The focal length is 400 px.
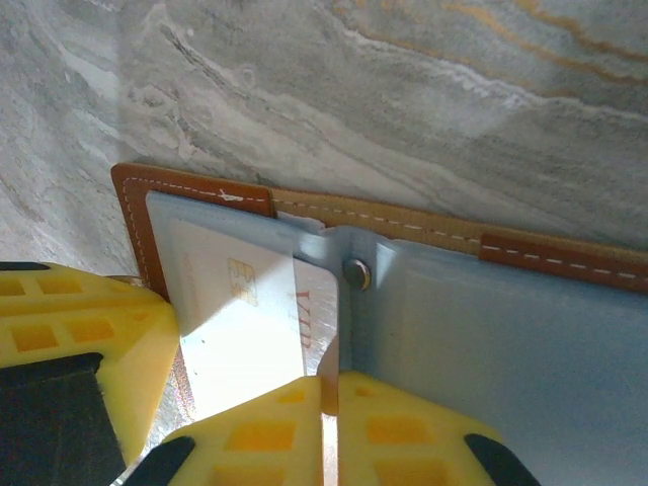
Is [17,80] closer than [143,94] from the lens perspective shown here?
No

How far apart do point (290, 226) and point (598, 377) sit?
0.201 feet

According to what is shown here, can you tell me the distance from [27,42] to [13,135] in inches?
1.71

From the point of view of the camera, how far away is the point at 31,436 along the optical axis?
0.261ft

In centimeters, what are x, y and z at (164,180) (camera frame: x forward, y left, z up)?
(10.4, 4.2, 1.7)

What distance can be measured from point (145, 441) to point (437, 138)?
0.345 ft

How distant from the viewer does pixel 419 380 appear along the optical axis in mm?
82

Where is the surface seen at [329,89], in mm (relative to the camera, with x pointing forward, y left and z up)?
(73, -1, 29)

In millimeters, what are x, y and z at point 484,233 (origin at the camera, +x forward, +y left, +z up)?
(68, -27, 2)

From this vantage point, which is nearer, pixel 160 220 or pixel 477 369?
pixel 477 369

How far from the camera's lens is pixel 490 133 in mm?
62

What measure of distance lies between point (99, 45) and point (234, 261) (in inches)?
2.59

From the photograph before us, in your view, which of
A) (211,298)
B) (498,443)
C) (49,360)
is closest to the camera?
(498,443)

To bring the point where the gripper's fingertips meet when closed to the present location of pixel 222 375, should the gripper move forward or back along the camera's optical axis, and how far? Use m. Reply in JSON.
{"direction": "forward", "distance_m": 0.029}

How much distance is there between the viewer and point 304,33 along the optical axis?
0.234ft

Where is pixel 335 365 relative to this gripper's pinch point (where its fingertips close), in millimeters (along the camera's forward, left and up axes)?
(-4, -1, 8)

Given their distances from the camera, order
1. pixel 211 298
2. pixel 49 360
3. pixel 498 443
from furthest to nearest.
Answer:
pixel 211 298 → pixel 49 360 → pixel 498 443

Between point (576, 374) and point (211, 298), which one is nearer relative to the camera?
point (576, 374)

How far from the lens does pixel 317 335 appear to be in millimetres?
89

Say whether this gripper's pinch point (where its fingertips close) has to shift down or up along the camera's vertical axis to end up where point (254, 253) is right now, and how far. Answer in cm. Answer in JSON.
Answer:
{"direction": "up", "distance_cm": 3.3}

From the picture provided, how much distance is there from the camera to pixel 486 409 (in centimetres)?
7.6

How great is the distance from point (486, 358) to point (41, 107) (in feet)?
0.486

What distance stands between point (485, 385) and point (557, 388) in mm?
12

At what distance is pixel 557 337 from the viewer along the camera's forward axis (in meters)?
0.064

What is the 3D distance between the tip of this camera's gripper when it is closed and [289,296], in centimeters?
2.5

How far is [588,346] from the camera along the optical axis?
6.1 cm

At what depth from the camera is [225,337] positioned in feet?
0.368
